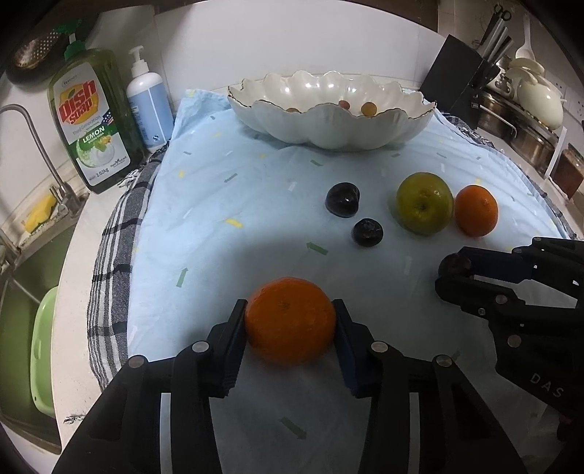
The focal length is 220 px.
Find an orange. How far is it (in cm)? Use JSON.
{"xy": [291, 318], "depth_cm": 9.1}
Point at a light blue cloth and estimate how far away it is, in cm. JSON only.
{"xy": [236, 208], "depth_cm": 18.0}
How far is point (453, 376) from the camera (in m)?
0.052
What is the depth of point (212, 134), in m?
0.289
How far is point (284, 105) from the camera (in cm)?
32.2
